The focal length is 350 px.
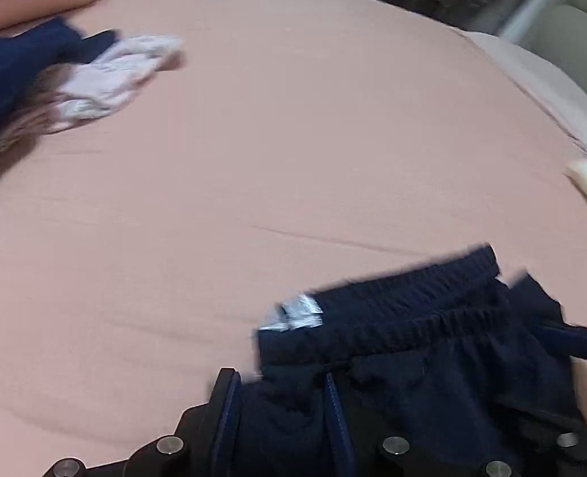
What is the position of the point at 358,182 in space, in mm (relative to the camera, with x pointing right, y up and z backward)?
(45, 39, -240)

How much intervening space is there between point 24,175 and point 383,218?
9.68 inches

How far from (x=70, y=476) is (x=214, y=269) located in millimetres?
124

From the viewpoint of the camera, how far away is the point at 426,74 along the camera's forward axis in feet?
1.499

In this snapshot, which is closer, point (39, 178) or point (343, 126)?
point (39, 178)

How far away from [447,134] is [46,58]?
392 millimetres

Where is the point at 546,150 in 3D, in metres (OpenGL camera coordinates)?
(0.389, 0.150, -0.425)

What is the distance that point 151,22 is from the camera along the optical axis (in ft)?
1.315

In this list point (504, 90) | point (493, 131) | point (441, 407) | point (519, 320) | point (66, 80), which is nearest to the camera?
point (441, 407)

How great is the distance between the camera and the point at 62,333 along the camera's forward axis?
13.1 centimetres

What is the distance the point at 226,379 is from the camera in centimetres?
10.2

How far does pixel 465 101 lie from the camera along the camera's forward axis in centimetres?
42.6

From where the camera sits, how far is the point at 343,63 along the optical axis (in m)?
0.393

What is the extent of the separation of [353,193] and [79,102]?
22.4cm

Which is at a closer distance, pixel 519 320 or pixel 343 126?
pixel 519 320

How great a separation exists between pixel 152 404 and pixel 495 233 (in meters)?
0.262

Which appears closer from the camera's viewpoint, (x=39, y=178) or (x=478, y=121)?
(x=39, y=178)

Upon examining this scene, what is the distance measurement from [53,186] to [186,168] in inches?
3.55

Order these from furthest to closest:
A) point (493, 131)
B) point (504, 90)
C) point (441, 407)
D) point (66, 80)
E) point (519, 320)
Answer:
point (504, 90) → point (493, 131) → point (66, 80) → point (519, 320) → point (441, 407)

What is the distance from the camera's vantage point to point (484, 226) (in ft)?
0.811

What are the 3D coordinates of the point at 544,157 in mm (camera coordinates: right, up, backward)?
(356, 127, -397)

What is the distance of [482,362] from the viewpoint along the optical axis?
0.150 metres

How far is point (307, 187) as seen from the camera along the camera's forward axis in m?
0.225
